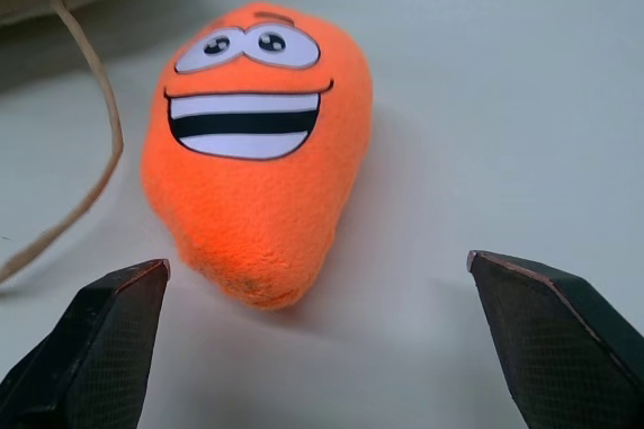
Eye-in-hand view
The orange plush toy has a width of 6.1 centimeters.
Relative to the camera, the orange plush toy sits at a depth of 11.6 centimeters.
